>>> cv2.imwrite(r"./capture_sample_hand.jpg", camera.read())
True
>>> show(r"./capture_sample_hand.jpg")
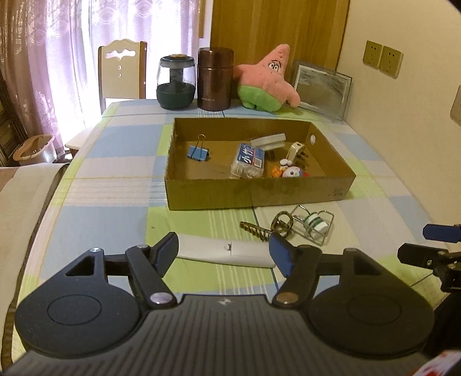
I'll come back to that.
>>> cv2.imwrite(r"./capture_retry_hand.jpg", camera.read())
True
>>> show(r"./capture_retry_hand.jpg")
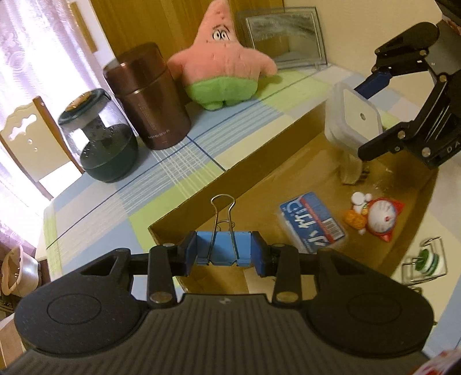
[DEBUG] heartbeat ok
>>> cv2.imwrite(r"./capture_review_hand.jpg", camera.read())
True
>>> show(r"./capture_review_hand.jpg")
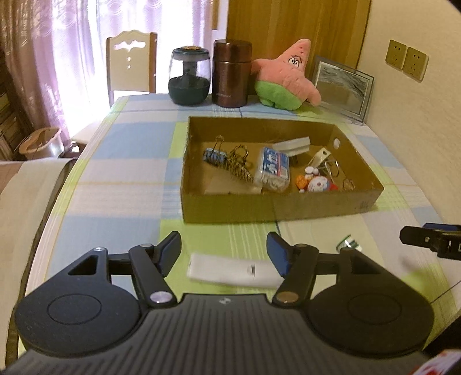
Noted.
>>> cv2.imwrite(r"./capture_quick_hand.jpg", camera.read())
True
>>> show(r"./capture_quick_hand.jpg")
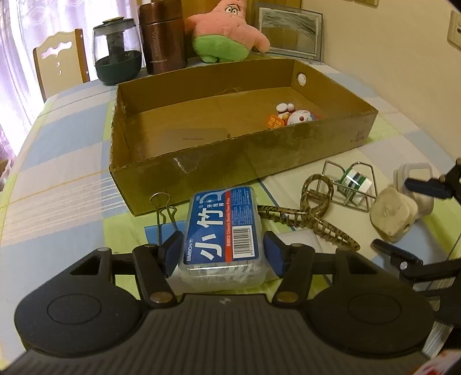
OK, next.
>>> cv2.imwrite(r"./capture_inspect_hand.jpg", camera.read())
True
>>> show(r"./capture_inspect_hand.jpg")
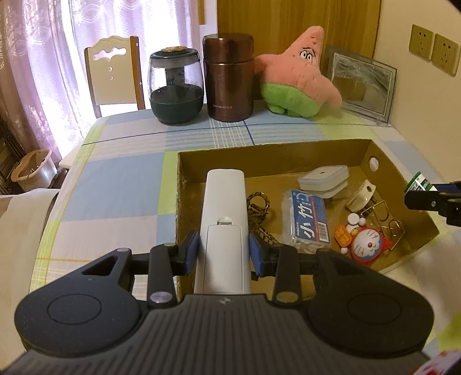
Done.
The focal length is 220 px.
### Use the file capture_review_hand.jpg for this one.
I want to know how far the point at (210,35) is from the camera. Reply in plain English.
The point at (210,35) sits about 120.7 centimeters away.

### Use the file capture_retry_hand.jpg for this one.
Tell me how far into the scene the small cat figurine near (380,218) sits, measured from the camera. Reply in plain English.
I'd say 19.8 centimeters.

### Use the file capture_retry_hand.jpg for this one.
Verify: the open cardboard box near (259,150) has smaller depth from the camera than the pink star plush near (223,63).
Yes.

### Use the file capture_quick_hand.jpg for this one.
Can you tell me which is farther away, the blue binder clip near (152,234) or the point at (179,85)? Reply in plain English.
That would be the point at (179,85).

